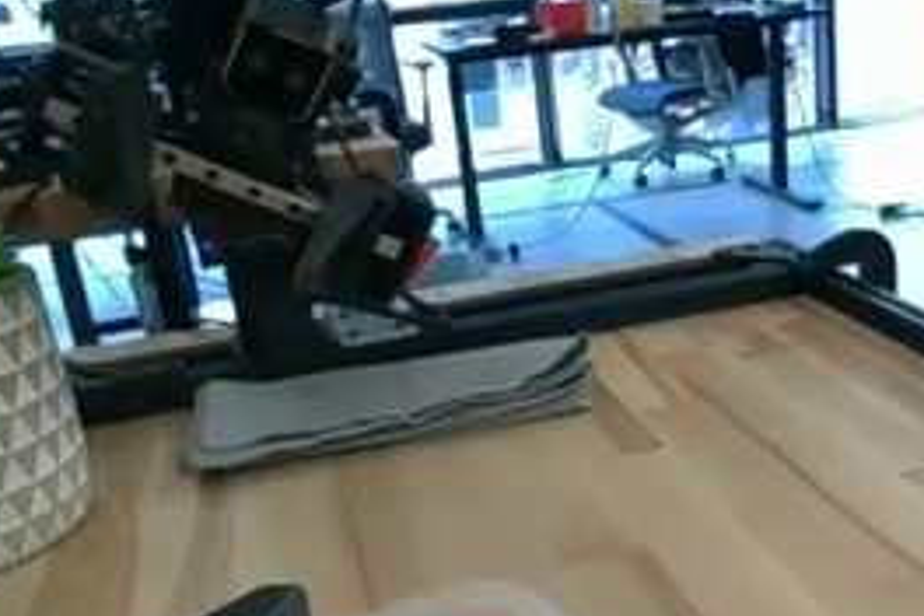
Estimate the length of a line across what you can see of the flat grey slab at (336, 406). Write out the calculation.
Real size ≈ 23.0 cm
Opposite edges: (191, 430), (589, 366)
Size in pixels = √((589 - 191)² + (430 - 366)²) = 403 px
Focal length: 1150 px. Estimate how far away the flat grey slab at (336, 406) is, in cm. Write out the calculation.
Depth = focal length · real size / size in pixels = 1150 · 23.0 / 403 = 65.6 cm
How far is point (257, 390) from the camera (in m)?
0.699
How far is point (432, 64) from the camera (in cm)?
424.5
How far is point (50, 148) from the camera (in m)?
0.512
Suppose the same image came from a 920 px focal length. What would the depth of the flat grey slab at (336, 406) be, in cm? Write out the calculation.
Depth = focal length · real size / size in pixels = 920 · 23.0 / 403 = 52.5 cm
